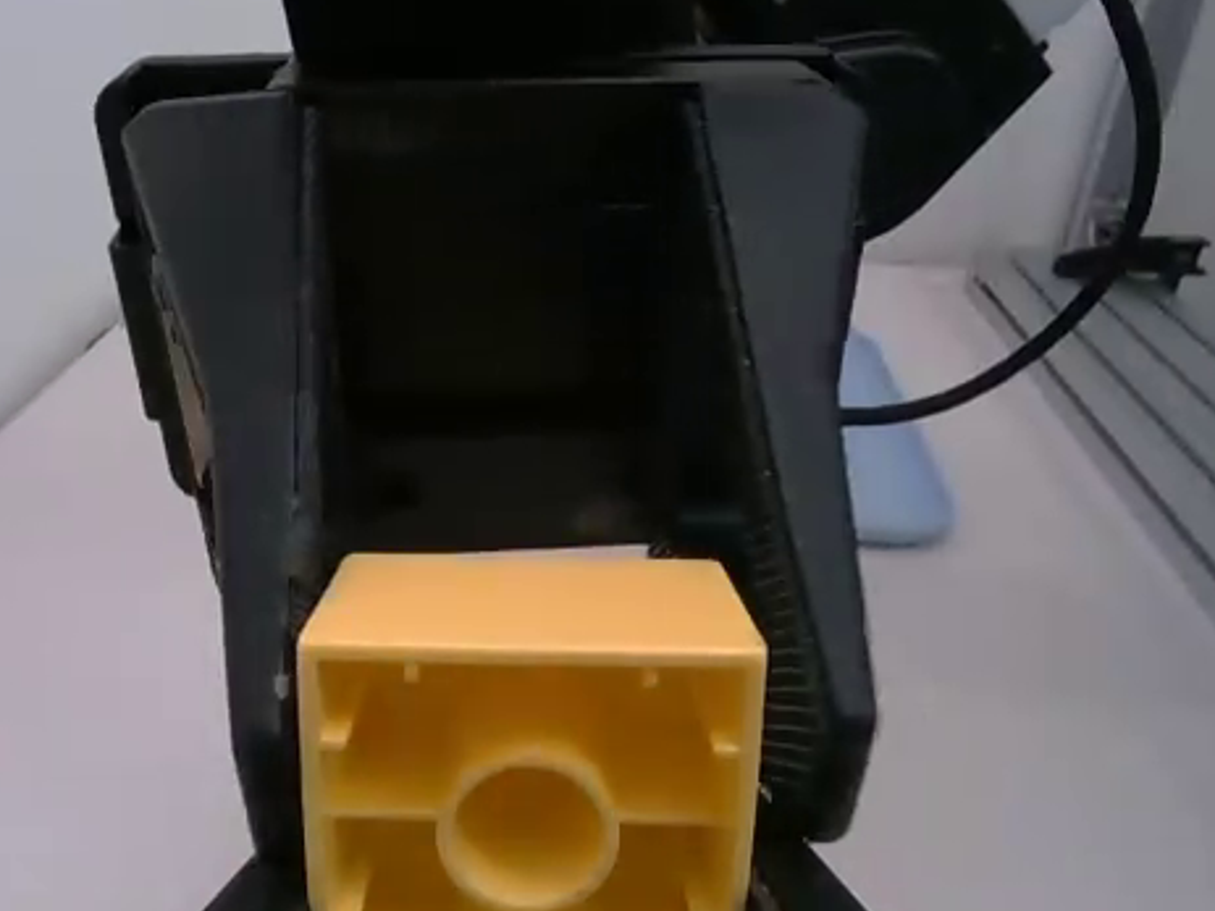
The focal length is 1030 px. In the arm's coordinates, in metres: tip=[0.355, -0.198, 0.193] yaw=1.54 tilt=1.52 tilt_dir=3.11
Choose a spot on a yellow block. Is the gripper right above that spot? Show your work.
Yellow block: at (534, 849)
Where the gripper would land: (526, 849)
Offset right in the picture ≈ 0.000 m
Offset up in the picture ≈ -0.012 m
Picture right, in the arm's axes = (cos(yaw), sin(yaw)) = (cos(1.54), sin(1.54)) = (0.031, 1.000)
Picture up, in the arm's axes = (-sin(yaw), cos(yaw)) = (-1.000, 0.031)
Move = offset right × picture right + offset up × picture up = 0.000 × (0.031, 1.000) + (-0.012) × (-1.000, 0.031) = (0.012, 0.000) m
Target = tip + move = (0.355, -0.198) + (0.012, 0.000) = (0.367, -0.198) m
Distance to move = √(0.012² + 0.000²) = 0.012 m
Lined up (within 0.02 m)? 0.012 < 0.02, so yes
